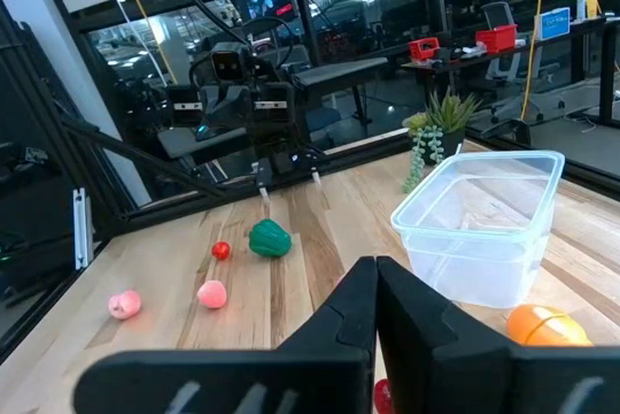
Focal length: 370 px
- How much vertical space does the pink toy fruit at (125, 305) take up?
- ~1.1 inches
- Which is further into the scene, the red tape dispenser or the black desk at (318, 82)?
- the red tape dispenser
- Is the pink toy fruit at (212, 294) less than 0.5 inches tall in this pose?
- no
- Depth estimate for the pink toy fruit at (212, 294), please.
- ~16.1 inches
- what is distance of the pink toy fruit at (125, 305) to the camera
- ~17.1 inches
